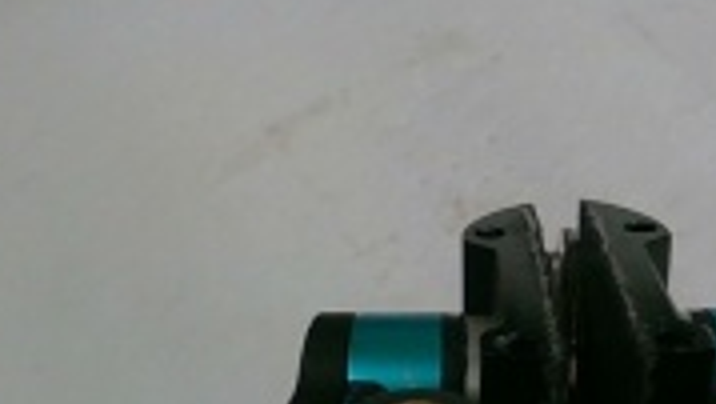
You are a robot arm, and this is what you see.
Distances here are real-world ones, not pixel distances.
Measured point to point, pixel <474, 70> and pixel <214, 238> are 10.3 cm apart.
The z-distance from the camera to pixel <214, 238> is 27.7 cm.
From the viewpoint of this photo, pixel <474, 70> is 29.6 cm away.
